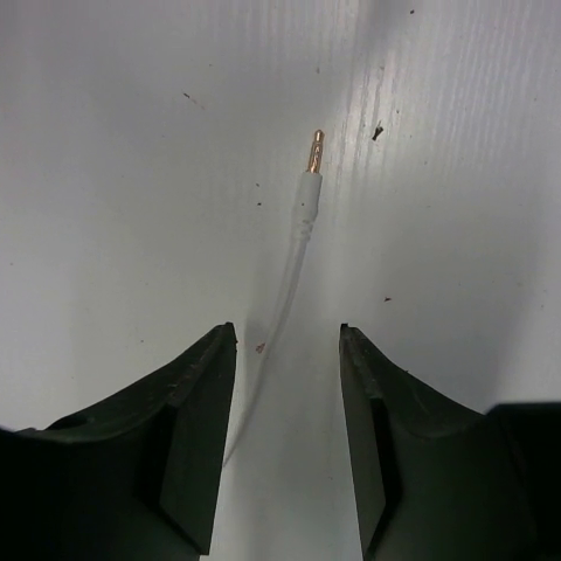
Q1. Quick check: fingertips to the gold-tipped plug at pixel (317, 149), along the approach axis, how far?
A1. 53 mm or so.

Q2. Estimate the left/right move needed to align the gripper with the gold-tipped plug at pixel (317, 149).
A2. Just about 11 mm to the right.

